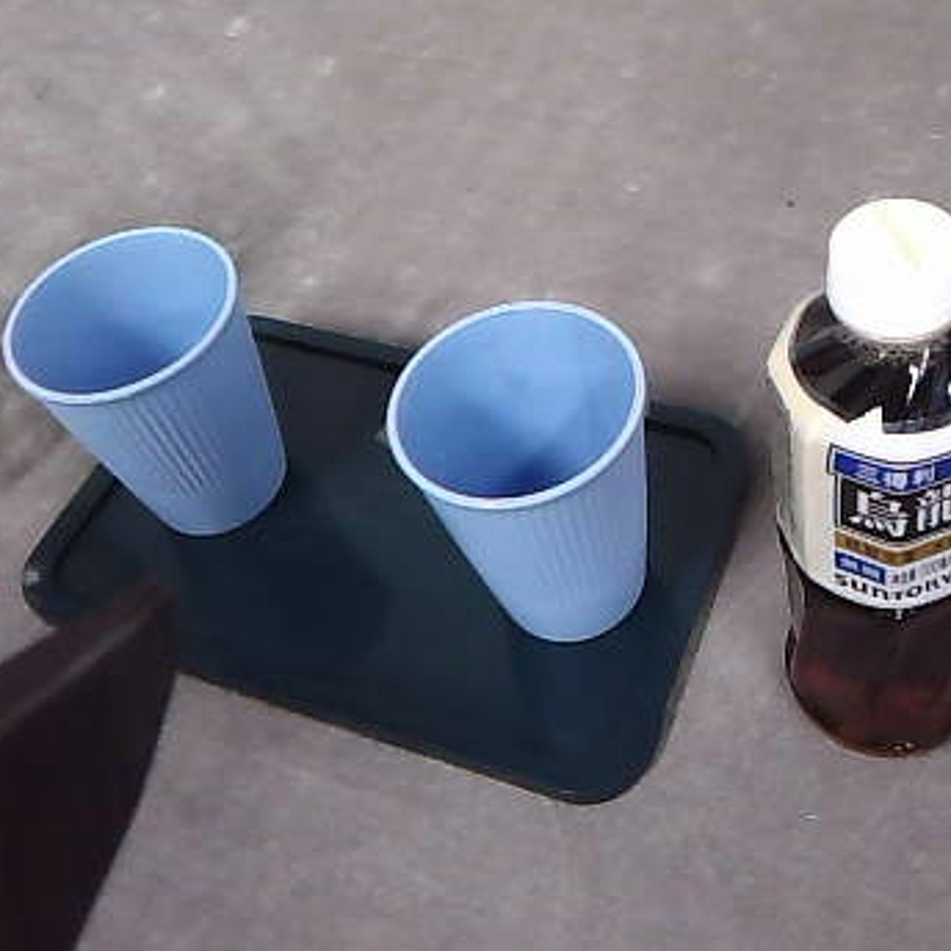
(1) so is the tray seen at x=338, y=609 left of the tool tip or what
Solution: Yes
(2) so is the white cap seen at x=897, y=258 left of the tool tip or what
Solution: No
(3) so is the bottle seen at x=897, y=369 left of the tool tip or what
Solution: No
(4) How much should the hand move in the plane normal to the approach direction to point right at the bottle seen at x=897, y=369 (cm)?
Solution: 7 cm right, then 4 cm down
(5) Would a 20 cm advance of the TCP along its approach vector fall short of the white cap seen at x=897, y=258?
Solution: No
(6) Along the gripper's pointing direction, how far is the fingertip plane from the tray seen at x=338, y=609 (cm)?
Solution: About 29 cm
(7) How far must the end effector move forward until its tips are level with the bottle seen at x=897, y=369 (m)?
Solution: About 0.16 m
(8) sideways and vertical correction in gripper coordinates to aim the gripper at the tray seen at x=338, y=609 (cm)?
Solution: 9 cm left, then 20 cm down
